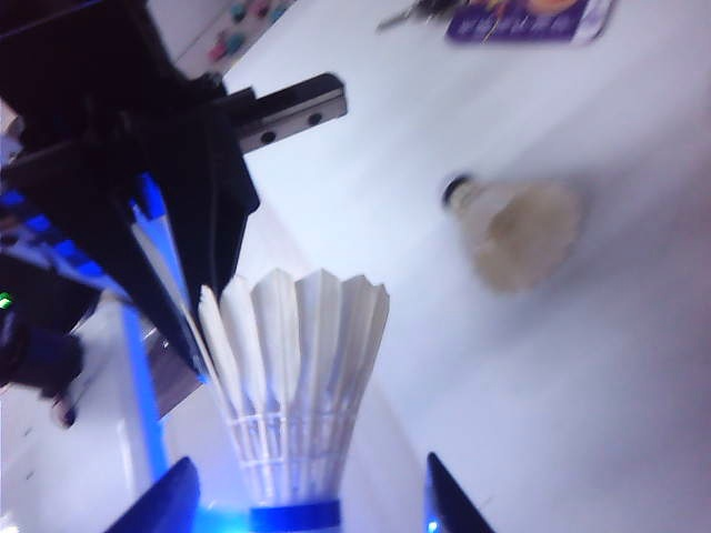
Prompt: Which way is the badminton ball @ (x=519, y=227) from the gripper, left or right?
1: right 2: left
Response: 1

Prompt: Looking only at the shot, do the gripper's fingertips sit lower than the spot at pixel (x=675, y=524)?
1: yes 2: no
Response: 2

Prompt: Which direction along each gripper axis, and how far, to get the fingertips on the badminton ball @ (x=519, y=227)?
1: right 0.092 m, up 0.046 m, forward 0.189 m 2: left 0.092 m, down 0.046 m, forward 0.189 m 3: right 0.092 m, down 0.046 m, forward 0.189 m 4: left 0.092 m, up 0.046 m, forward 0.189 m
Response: 3

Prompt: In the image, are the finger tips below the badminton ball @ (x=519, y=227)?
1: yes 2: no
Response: 1

